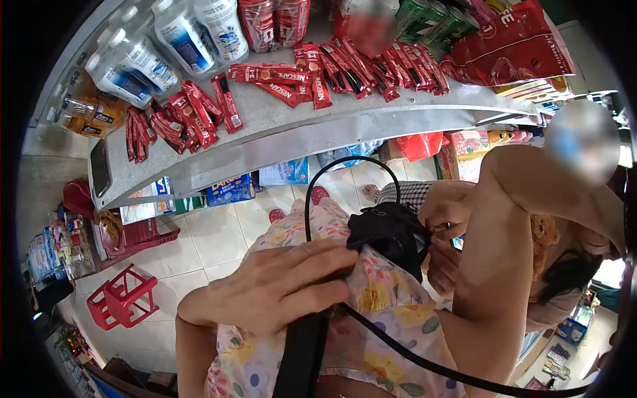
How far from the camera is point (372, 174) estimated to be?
1390mm

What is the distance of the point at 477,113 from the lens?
2.756 feet

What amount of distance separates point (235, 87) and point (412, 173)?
4.545ft

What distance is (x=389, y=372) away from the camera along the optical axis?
11.9cm

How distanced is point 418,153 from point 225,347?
1.092 metres

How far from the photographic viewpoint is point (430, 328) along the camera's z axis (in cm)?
13.8

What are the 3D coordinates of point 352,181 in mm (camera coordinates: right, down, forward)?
(155, -210, 1344)

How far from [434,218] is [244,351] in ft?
1.172

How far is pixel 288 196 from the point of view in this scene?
1288 mm

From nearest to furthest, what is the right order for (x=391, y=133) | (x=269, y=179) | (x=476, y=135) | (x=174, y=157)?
(x=174, y=157) < (x=391, y=133) < (x=269, y=179) < (x=476, y=135)

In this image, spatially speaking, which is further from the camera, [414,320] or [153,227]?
[153,227]

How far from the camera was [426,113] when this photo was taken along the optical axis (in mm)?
807

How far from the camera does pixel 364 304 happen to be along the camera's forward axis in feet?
0.550

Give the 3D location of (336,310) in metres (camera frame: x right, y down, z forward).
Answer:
(0.007, 0.089, 0.171)

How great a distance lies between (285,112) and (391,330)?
35.8 cm

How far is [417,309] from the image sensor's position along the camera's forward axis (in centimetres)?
16.0

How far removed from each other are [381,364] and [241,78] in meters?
0.443

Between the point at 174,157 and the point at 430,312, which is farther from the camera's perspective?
the point at 174,157

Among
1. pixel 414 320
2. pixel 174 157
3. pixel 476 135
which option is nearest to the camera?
pixel 414 320

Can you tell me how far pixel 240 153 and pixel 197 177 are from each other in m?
0.207

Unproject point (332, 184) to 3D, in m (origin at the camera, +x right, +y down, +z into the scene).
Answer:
(0.020, -0.178, 1.286)

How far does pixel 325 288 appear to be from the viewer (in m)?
0.129
